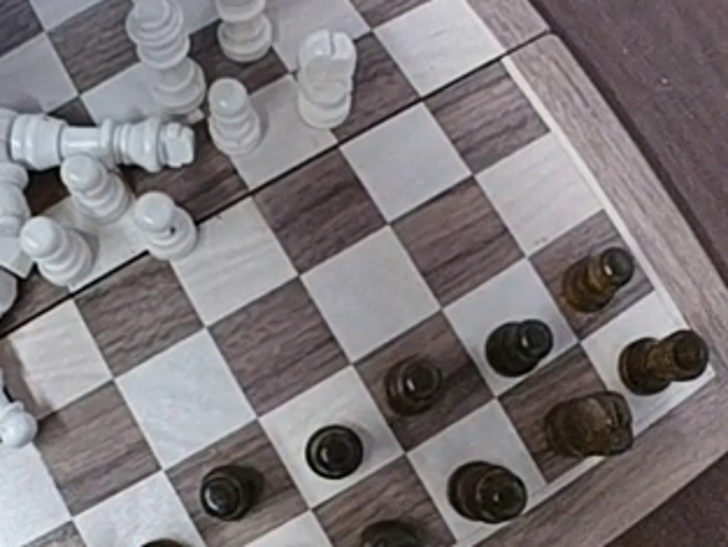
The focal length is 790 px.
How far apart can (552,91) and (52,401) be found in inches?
7.13

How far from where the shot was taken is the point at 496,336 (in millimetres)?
222

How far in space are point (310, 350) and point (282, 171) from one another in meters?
0.054

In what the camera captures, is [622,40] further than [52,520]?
Yes

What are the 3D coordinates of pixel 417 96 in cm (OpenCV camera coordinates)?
(1.7, -5.5, 24.3)

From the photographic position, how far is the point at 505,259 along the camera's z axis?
232mm

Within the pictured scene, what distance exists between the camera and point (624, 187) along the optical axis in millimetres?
240

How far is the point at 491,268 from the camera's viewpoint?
232 mm

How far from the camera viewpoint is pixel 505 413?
222 millimetres

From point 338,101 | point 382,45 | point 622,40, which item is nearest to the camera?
point 338,101

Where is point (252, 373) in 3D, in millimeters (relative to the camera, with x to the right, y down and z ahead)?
(-31, 28, 220)

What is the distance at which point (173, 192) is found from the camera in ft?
0.757

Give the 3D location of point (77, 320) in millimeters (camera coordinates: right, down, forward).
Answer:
(-83, 14, 220)

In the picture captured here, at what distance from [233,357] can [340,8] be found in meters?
0.118

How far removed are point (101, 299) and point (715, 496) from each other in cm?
21.0

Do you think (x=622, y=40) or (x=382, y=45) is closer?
(x=382, y=45)

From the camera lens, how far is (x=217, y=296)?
0.224 meters

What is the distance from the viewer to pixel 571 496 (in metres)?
0.218

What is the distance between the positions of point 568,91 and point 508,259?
61mm

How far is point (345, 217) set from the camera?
23.2 cm

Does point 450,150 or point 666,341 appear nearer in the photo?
point 666,341

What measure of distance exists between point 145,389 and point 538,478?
0.115 metres

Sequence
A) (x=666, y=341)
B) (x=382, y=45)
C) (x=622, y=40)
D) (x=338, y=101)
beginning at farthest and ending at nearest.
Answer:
(x=622, y=40)
(x=382, y=45)
(x=338, y=101)
(x=666, y=341)
